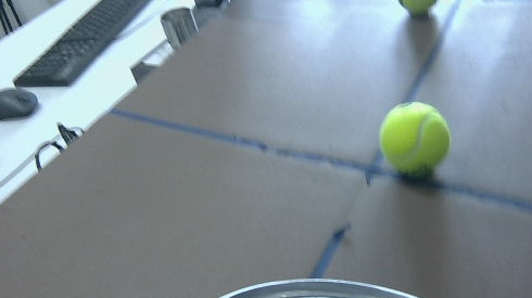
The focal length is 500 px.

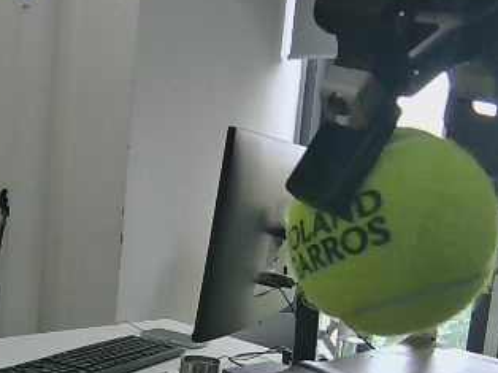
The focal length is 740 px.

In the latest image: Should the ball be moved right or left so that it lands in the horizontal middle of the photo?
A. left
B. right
A
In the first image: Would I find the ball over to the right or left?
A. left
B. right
B
